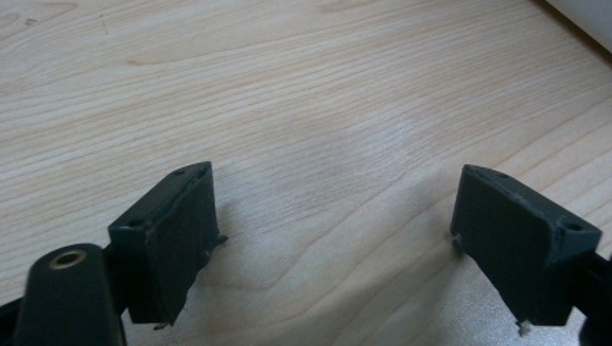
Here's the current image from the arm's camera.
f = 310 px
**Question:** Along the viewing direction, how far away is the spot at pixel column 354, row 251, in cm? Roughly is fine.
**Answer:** 10 cm

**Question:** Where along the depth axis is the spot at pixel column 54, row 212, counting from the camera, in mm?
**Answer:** 104 mm

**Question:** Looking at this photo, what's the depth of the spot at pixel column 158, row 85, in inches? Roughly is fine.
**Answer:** 5 in

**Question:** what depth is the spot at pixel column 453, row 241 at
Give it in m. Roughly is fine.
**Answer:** 0.10 m

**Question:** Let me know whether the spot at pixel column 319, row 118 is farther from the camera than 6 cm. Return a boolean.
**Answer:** True

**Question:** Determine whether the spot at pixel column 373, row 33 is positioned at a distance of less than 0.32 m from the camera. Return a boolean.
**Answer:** True

